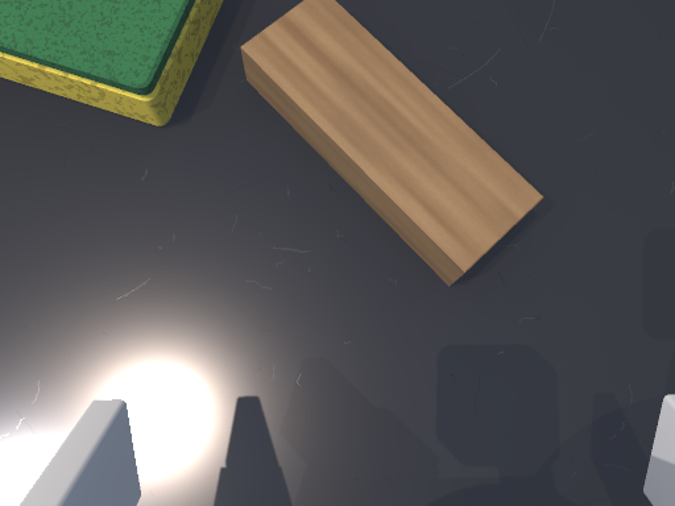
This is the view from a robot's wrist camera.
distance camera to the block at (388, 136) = 17 cm
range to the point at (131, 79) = 16 cm
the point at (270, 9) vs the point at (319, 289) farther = the point at (270, 9)
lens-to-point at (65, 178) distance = 18 cm
